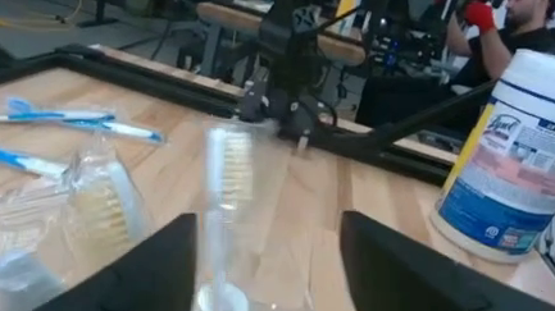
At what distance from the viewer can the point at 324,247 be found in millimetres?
408

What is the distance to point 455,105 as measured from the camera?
1.929ft

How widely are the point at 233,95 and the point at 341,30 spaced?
155.2cm

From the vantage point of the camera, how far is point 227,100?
683mm

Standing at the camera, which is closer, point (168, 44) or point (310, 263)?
point (310, 263)

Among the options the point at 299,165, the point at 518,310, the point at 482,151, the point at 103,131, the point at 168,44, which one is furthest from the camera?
the point at 168,44

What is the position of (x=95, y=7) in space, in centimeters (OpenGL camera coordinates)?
(-210.4, 172.1, -460.4)

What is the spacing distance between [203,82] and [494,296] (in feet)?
2.482

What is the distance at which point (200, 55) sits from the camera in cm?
246.8

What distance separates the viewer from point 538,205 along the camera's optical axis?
1.373 ft

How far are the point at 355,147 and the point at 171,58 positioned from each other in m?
3.506

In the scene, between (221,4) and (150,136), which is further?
(221,4)

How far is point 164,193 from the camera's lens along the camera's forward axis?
0.408 m

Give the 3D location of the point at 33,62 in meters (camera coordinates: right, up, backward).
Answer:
(-0.363, 0.140, -0.585)

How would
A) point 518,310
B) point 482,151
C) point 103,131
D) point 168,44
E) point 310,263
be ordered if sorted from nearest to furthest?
point 518,310
point 310,263
point 482,151
point 103,131
point 168,44

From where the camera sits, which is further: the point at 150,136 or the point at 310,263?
the point at 150,136

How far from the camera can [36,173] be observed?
37.2 centimetres

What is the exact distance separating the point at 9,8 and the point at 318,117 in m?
4.522

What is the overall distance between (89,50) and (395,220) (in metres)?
0.564

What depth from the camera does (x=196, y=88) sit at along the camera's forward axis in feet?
2.251

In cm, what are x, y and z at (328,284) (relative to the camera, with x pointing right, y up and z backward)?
(4.3, -11.1, -36.0)

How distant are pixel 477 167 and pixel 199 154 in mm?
309

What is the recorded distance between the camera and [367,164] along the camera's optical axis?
63.6cm
